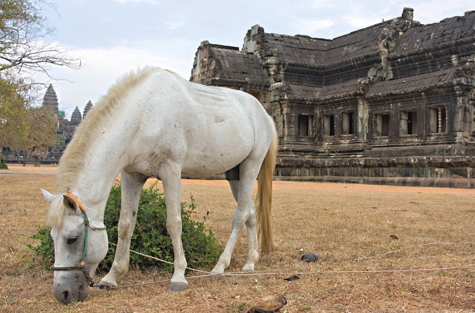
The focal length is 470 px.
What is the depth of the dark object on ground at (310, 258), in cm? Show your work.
Opposite edges: (301, 256), (318, 258)
Real span ~ 18.9 cm
Apparent span = sqrt((318 - 301)**2 + (258 - 256)**2) = 17 px
Distance = focal length * real span / apparent span = 470 * 18.9 / 17 = 522.5 cm
